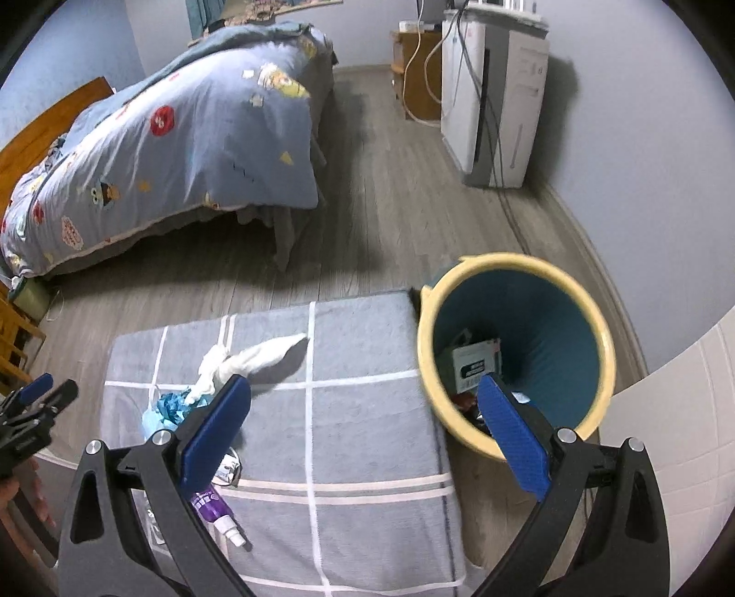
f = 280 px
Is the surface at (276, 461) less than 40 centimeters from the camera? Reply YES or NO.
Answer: YES
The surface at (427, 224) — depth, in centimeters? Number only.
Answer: 76.9
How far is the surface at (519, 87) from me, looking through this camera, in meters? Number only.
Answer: 0.543
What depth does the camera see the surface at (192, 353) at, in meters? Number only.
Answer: 0.343
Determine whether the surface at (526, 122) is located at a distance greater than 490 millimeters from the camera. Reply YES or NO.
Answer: YES
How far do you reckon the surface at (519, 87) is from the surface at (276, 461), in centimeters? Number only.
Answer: 99.5
